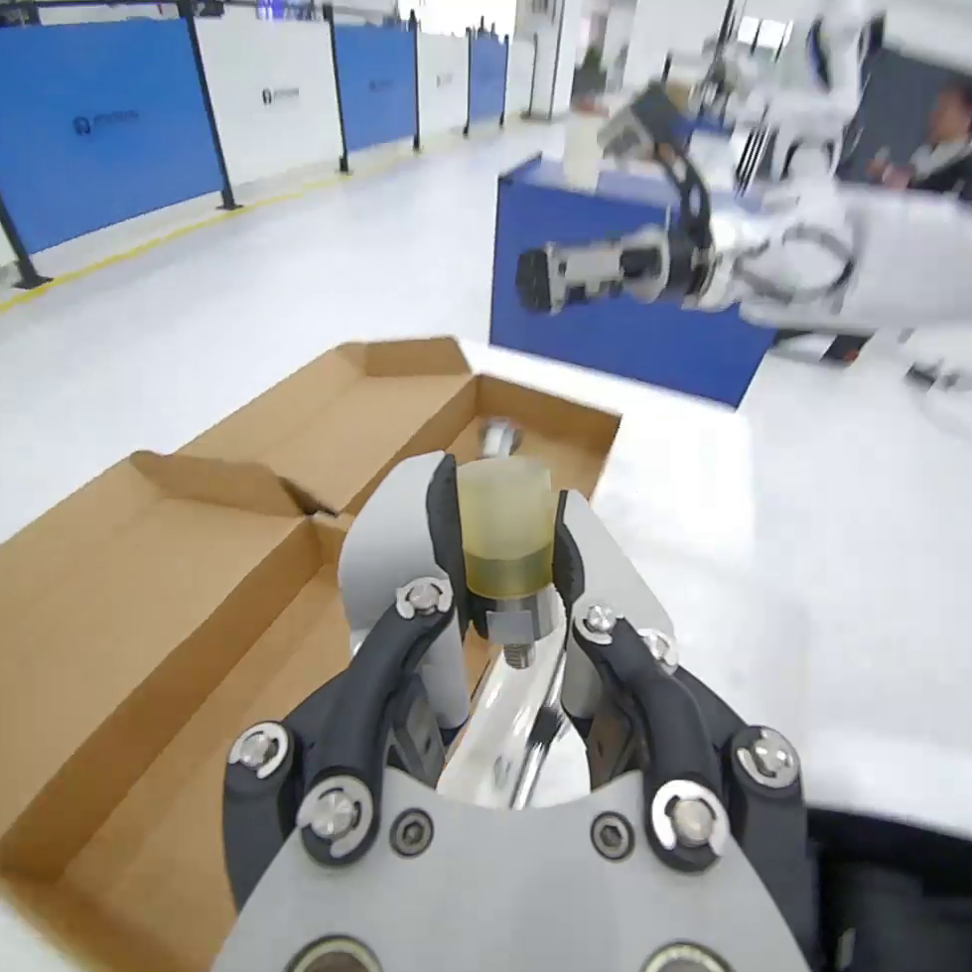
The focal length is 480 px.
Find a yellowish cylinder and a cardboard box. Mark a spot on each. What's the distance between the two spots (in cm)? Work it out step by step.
Yellowish cylinder: at (505, 497), depth: about 12.3 cm
Cardboard box: at (72, 698), depth: about 31.5 cm
Gap across the image: about 33.6 cm
Depth gap = 31.5 - 12.3 = 19.2 cm
Total distance = sqrt(gap across the image^2 + depth gap^2) = sqrt(33.6^2 + 19.2^2) = 38.7 cm
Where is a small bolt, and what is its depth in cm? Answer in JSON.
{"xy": [333, 818], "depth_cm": 5.8}
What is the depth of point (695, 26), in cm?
495.4
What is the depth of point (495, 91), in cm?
551.1
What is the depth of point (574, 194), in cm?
91.5
